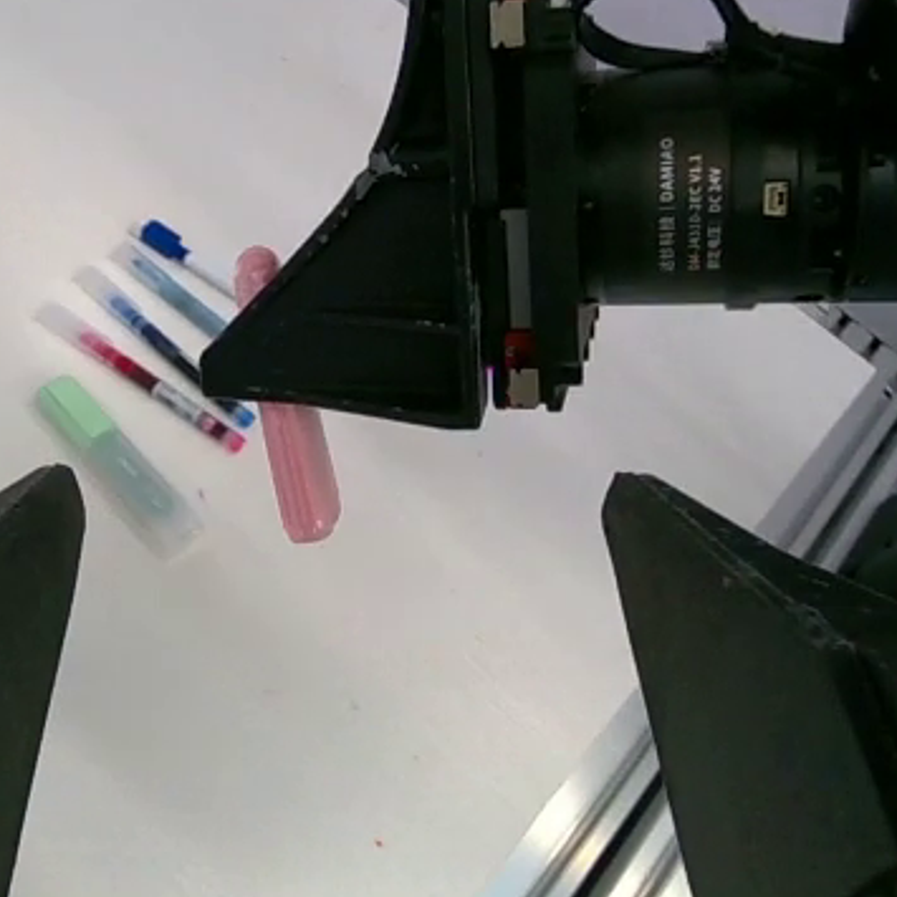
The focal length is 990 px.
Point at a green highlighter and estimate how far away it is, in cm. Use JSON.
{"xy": [147, 504], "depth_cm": 49.8}
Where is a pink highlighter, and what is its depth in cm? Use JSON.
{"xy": [294, 430], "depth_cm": 28.1}
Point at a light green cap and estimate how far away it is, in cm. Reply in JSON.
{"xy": [69, 405], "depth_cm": 51.4}
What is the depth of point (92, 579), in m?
0.476
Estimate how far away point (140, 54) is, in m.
0.730
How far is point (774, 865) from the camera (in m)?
0.101
